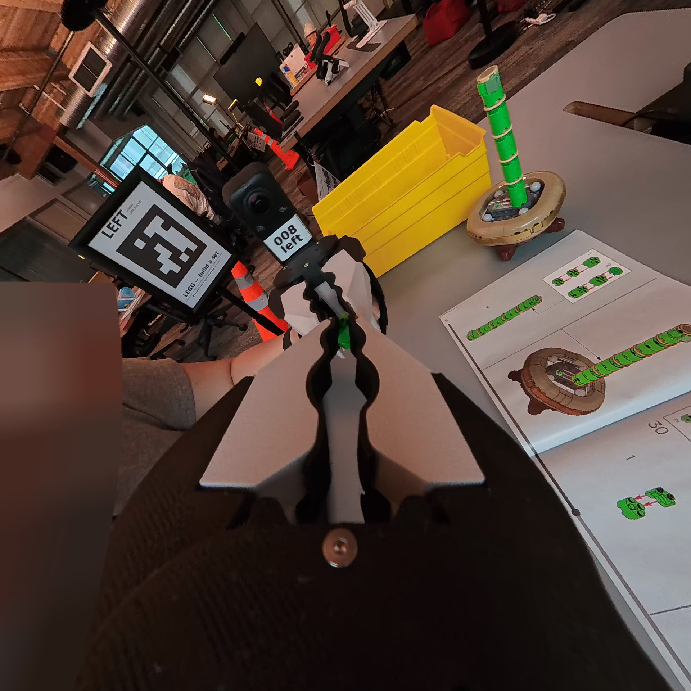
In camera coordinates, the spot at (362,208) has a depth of 605 mm.
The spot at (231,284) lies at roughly 3314 mm from the camera.
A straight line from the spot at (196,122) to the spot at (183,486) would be 2721 mm long.
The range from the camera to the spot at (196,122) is 2029 mm.
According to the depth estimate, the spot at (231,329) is 2660 mm from the camera.
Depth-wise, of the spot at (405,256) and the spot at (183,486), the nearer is the spot at (183,486).
